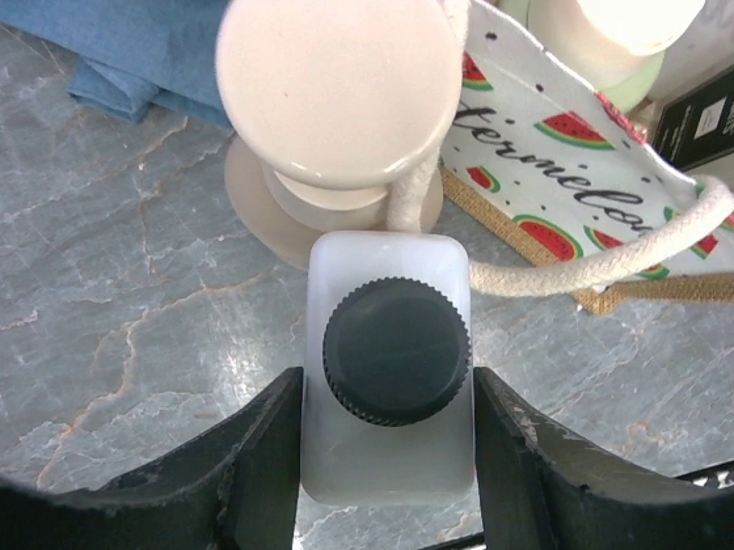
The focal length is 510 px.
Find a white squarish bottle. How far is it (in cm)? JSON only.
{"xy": [392, 380], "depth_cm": 11.5}
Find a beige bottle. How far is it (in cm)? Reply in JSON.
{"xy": [337, 79], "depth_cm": 9.7}
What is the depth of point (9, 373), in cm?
28.0
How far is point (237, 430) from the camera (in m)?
0.098
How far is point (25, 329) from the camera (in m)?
0.280
